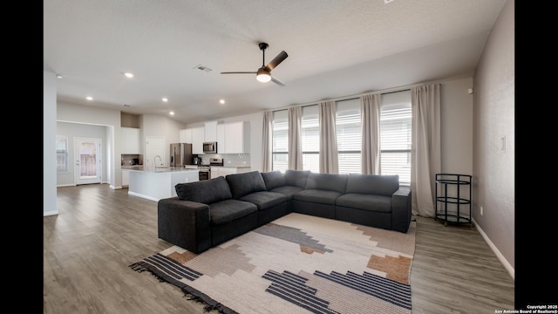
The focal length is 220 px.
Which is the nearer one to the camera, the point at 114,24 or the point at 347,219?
the point at 114,24

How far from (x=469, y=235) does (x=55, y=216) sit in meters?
6.91

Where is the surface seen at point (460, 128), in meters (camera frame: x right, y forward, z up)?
(3.15, 3.83, 0.49)

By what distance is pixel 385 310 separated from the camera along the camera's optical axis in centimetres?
171

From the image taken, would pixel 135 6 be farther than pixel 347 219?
No

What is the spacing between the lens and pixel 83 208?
466 centimetres

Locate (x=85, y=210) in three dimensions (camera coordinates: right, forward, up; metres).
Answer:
(-3.95, 4.52, -1.10)

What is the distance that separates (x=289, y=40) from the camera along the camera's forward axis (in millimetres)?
2875

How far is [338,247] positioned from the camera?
2773 mm

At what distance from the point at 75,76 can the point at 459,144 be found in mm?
7139

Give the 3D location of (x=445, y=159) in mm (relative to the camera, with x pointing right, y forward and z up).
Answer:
(2987, 3977, -39)

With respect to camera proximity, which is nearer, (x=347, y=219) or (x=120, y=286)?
(x=120, y=286)

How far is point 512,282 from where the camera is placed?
2.08 metres

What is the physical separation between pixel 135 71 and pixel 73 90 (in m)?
2.42

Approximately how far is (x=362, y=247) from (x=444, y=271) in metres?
0.83

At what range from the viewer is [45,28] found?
265 centimetres

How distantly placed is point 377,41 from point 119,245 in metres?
4.22

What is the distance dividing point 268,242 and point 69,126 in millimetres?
9033

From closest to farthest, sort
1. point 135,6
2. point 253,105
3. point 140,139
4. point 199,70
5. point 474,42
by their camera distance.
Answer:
point 135,6, point 474,42, point 199,70, point 253,105, point 140,139

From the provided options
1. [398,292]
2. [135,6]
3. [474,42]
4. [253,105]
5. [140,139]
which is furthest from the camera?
[140,139]

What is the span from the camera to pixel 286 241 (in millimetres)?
2941

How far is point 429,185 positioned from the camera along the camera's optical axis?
13.1 feet

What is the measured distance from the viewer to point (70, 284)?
203 centimetres
